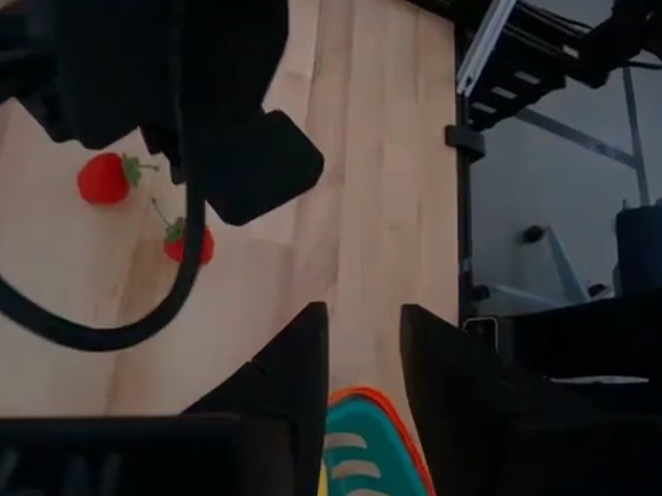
1. Based on this photo, what's the distance between the spot at pixel 98,213 and the spot at pixel 304,332 (metres)? Roughly is fine.
0.34 m
2. Need the closer of the spot at pixel 98,213 and the spot at pixel 588,126 to the camera.
the spot at pixel 98,213
3. What's the camera depth reading for the spot at pixel 304,332 (metres)? Roughly is fine.
0.09 m
4. Can you estimate how far the spot at pixel 657,274 is from the spot at pixel 588,126 (metres)? Roughly is fine.
1.32 m
5. Looking at this photo, is the spot at pixel 630,13 or the spot at pixel 101,255 farther from where the picture was taken?
the spot at pixel 630,13
6. distance from camera to the spot at pixel 657,274 (metres)? Roughly is fine.
1.21 m
7. I want to know how far the spot at pixel 594,189 is from the camera. Give it in metres. Roughly is fine.
2.16 m
